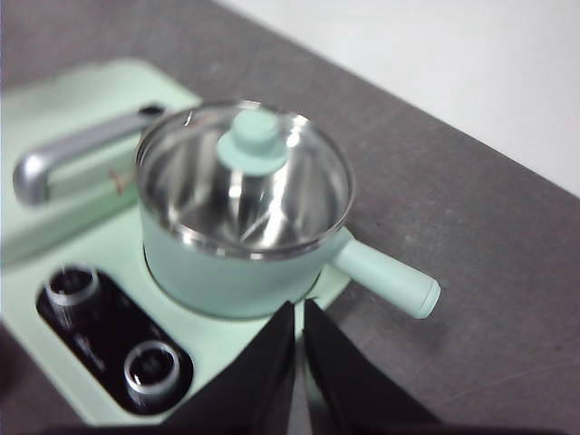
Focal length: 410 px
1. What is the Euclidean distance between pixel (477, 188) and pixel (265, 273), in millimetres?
Estimated: 424 mm.
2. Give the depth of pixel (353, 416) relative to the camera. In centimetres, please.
The depth is 6.8 cm.
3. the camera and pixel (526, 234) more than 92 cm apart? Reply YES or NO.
NO
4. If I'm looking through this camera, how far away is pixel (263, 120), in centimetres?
Around 26.6 cm.
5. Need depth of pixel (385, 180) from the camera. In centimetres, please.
55.0 cm from the camera.
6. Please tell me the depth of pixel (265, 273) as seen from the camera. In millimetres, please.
Looks like 266 mm.
